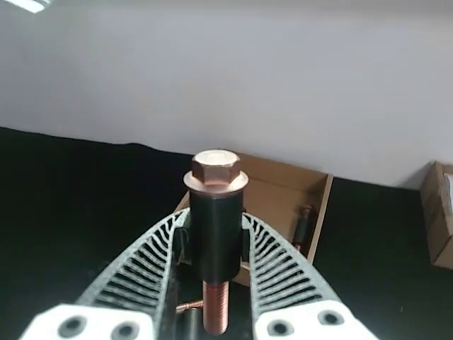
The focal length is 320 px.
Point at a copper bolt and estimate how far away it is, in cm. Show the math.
Pixel: (214, 293)
Endpoints: (203, 308), (227, 308)
Size in the image = 227 - 203 = 24 px
Actual size ≈ 1.0 cm
Distance = focal length * actual size / size in the image = 320 * 1.0 / 24 = 13.3 cm
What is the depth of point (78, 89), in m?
0.499
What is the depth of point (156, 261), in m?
0.102
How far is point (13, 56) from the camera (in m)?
0.492
